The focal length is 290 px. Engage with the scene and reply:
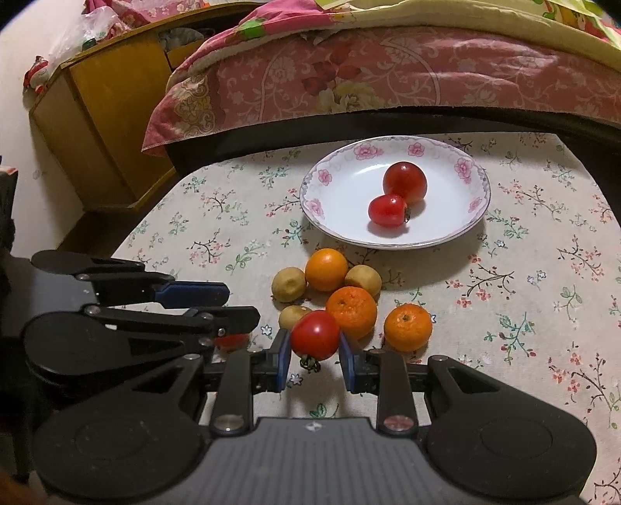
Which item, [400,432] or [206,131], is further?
[206,131]

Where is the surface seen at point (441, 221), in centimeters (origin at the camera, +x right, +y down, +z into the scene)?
(11.6, -4.5, 24.3)

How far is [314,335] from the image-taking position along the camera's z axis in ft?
0.466

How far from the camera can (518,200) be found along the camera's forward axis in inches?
9.65

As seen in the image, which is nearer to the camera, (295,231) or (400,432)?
(400,432)

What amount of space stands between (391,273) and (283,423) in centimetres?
19.2

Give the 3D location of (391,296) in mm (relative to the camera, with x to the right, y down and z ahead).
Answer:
(60, 20, 218)

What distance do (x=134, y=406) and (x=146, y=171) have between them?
0.916 metres

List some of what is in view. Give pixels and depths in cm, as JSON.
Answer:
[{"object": "yellow wooden cabinet", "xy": [97, 117], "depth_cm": 54.6}, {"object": "white plate", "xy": [322, 187], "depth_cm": 29.6}]

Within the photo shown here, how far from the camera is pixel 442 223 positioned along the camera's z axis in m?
0.240

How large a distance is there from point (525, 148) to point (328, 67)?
0.896ft

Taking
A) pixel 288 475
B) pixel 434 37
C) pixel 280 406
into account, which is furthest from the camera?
pixel 434 37

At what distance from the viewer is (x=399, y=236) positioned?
24.4cm

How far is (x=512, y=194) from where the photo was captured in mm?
252

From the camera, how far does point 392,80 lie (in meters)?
0.289

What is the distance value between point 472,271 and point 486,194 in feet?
0.235

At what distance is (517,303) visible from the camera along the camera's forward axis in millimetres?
181

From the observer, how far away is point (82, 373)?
2.77 inches
